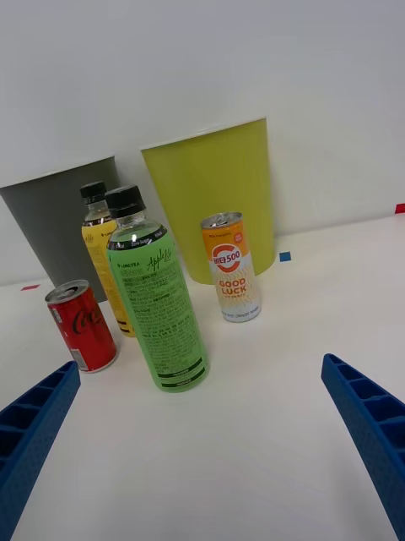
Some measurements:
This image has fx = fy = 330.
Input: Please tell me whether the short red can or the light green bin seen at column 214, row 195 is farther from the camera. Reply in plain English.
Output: It's the light green bin.
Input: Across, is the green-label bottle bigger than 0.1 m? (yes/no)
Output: No.
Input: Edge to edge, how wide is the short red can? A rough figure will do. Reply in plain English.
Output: Something like 0.05 m.
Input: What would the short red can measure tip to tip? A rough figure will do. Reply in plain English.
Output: Looks like 0.11 m.
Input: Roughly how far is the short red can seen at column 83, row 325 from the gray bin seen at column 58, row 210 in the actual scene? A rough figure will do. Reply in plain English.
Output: Somewhere around 0.22 m.
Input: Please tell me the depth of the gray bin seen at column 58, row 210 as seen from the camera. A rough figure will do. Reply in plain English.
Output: The depth is 0.50 m.
